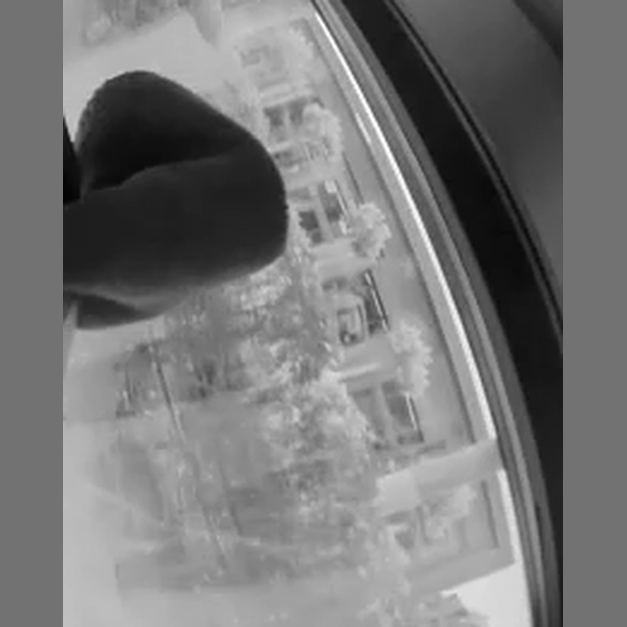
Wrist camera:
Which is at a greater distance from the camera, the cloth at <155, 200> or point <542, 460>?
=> point <542, 460>
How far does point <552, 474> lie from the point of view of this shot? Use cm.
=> 15.5
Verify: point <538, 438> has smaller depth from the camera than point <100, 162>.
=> No.
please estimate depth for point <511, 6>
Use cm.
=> 13.3
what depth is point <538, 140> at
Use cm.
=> 12.8
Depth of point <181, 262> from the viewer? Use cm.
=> 7.4
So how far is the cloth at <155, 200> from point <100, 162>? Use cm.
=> 2.2
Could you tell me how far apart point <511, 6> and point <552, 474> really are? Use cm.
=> 22.5
